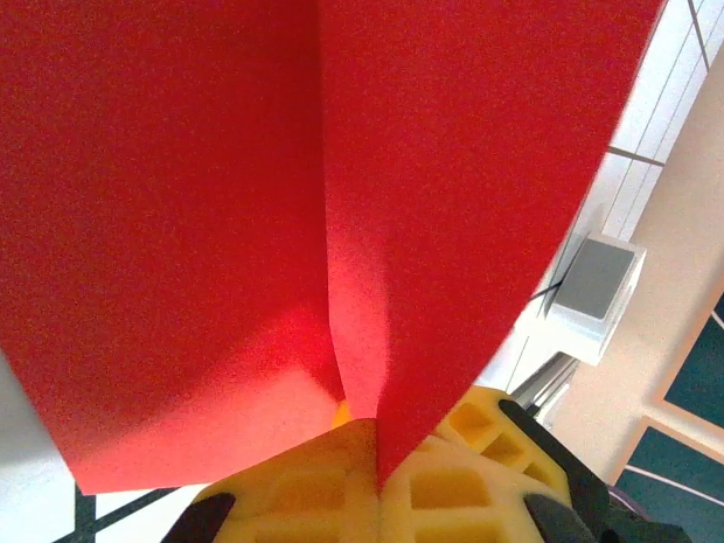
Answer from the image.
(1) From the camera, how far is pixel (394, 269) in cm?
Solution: 8.1 cm.
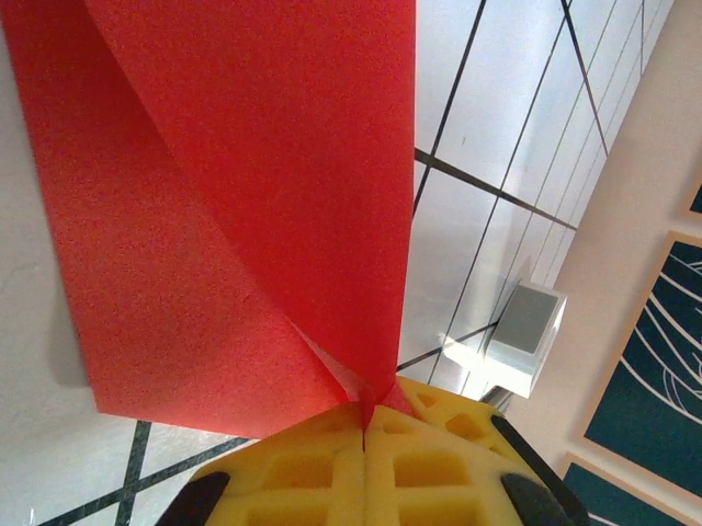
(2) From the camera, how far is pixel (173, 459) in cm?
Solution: 11.3 cm.
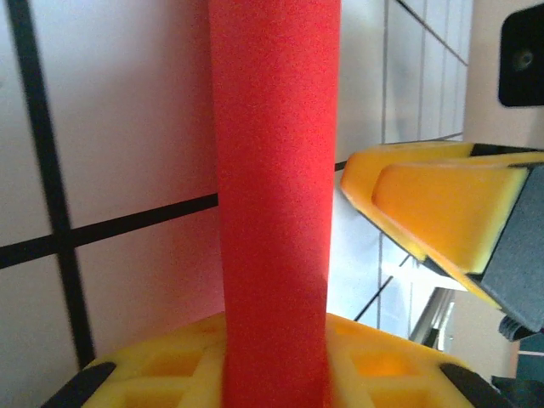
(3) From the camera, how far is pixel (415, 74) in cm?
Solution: 27.2 cm.
